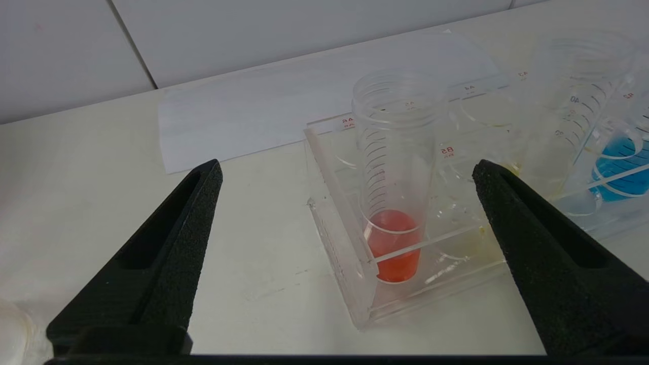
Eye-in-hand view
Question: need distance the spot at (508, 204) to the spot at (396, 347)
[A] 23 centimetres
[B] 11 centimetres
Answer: [B]

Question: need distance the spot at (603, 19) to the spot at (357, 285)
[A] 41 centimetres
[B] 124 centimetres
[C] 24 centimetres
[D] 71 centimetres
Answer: [A]

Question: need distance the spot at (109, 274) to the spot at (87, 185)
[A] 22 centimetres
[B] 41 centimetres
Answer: [A]

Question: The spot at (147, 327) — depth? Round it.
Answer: 6 centimetres

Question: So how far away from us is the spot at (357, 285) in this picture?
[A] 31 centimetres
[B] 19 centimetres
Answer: [B]

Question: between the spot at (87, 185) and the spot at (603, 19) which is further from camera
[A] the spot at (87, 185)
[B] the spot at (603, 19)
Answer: [B]

